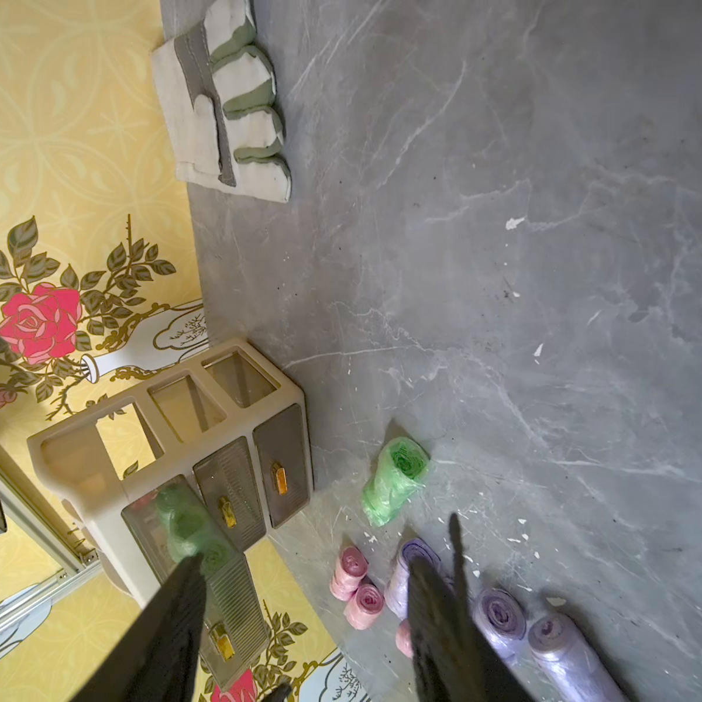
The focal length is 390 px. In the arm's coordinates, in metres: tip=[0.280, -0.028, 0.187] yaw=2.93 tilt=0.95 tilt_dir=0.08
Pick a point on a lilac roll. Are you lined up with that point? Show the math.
Lilac roll: pixel (565, 656)
Going straight down, the gripper lands at: (629, 306)
Offset right in the image ≈ 0.074 m (measured in the arm's xy plane; from this camera angle, the point appears left of the landing spot)
Offset up in the image ≈ -0.206 m
Image right, in the arm's axes = (cos(yaw), sin(yaw)) = (cos(2.93), sin(2.93)) = (-0.978, 0.210)
Image up, in the arm's axes = (-sin(yaw), cos(yaw)) = (-0.210, -0.978)
Move = offset right · image right + offset up · image up = 0.074 · (-0.978, 0.210) + (-0.206) · (-0.210, -0.978) = (-0.029, 0.217) m
Target = tip + move = (0.280, -0.028) + (-0.029, 0.217) = (0.251, 0.189) m
Distance to move = √((-0.029)² + 0.217²) = 0.219 m
Lined up (within 0.02 m)? 0.219 ≥ 0.02, so no
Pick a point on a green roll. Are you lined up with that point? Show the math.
Green roll: pixel (402, 461)
Going straight down, the gripper lands at: (629, 306)
Offset right in the image ≈ -0.076 m
Offset up in the image ≈ -0.182 m
Image right, in the arm's axes = (cos(yaw), sin(yaw)) = (cos(2.93), sin(2.93)) = (-0.978, 0.210)
Image up, in the arm's axes = (-sin(yaw), cos(yaw)) = (-0.210, -0.978)
Move = offset right · image right + offset up · image up = -0.076 · (-0.978, 0.210) + (-0.182) · (-0.210, -0.978) = (0.113, 0.162) m
Target = tip + move = (0.280, -0.028) + (0.113, 0.162) = (0.393, 0.134) m
Distance to move = √(0.113² + 0.162²) = 0.198 m
Lined up (within 0.02 m)? 0.198 ≥ 0.02, so no
